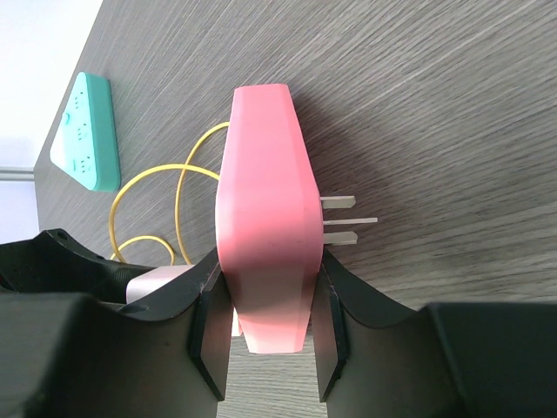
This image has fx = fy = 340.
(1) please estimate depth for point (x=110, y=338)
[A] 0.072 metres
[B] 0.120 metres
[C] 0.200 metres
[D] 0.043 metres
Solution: [D]
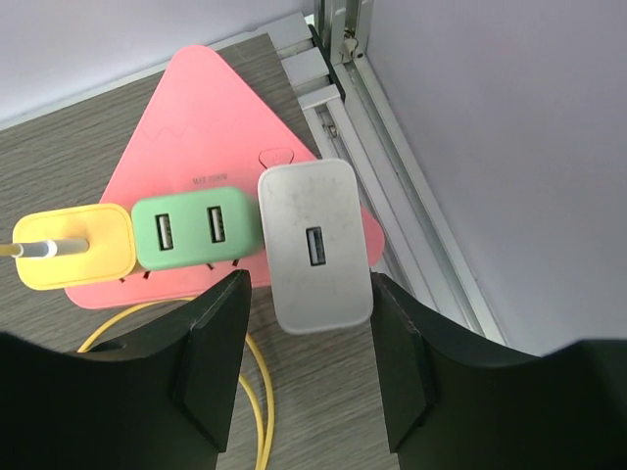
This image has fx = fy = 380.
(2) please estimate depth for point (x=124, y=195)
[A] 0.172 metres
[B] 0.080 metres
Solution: [A]
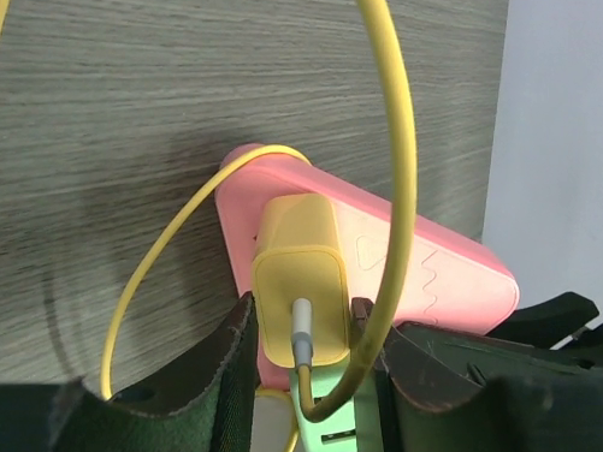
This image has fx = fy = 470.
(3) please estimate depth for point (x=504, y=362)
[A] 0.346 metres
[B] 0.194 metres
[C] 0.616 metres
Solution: [B]
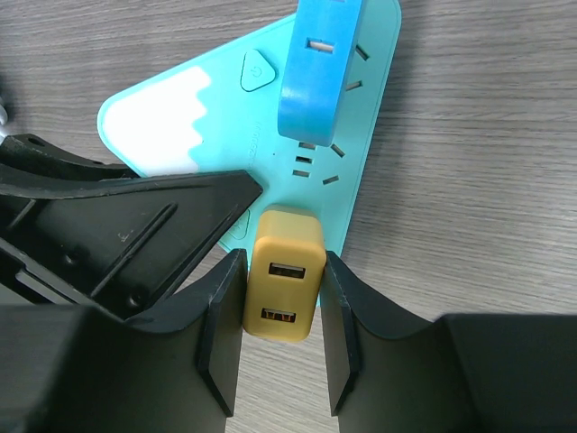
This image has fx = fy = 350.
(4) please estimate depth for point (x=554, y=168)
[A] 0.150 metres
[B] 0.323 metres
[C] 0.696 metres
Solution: [A]
